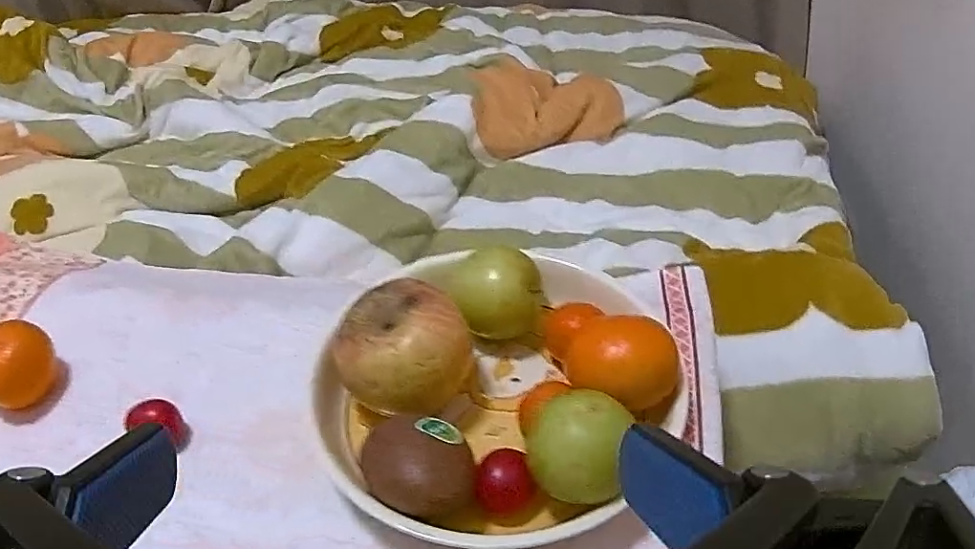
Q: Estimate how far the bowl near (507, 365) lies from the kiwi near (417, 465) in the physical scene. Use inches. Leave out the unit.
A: 5
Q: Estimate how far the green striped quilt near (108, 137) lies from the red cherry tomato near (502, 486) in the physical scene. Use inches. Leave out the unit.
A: 37
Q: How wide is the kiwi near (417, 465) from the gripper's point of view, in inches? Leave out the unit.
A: 2
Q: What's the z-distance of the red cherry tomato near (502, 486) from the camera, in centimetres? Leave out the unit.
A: 32
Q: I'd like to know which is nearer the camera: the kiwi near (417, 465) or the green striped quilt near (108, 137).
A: kiwi
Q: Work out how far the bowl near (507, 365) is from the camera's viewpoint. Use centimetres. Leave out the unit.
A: 41
